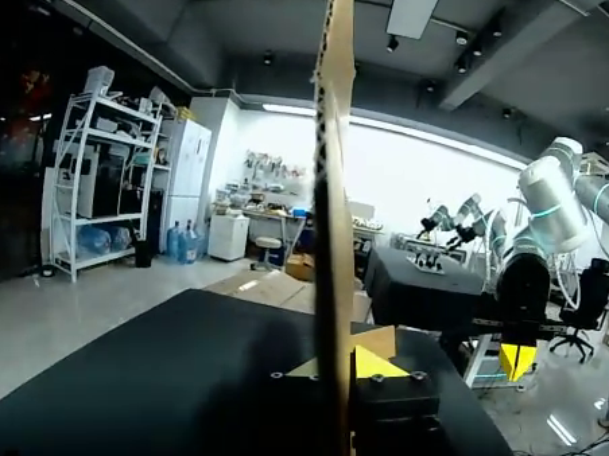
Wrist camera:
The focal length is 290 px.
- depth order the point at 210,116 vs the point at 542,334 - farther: The point at 210,116.
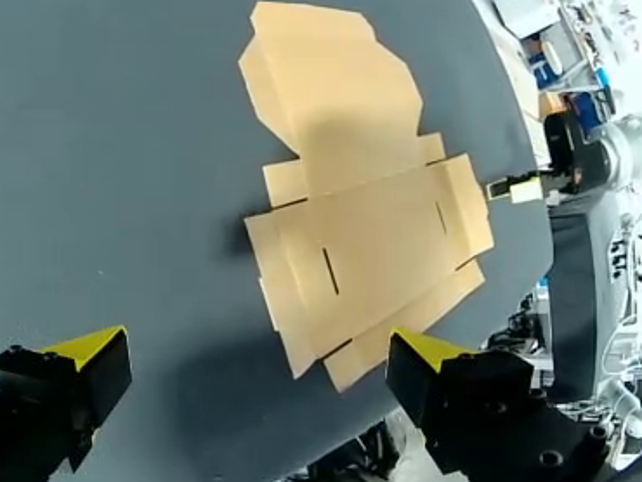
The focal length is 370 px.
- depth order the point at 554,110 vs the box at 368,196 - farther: The point at 554,110.
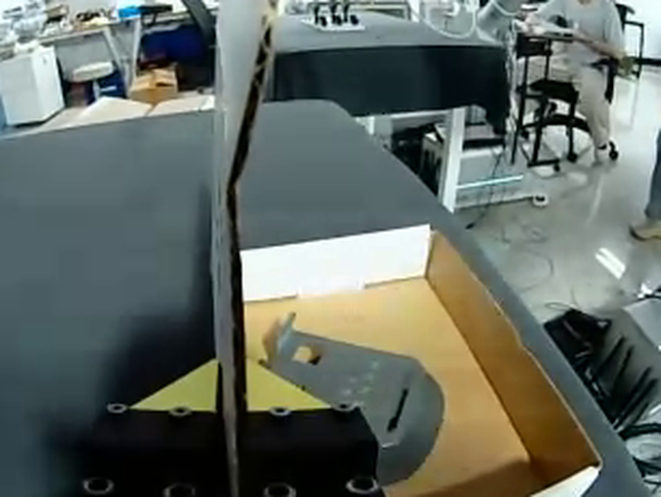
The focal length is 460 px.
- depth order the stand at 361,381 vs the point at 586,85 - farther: The point at 586,85.
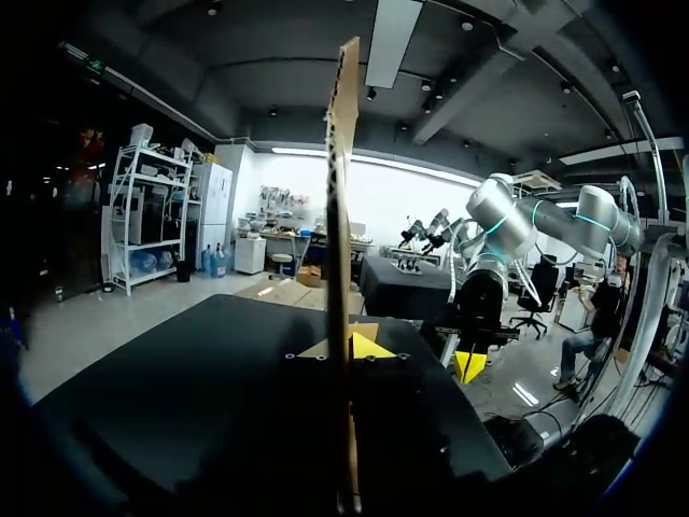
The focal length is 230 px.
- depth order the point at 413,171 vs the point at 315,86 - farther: The point at 413,171.
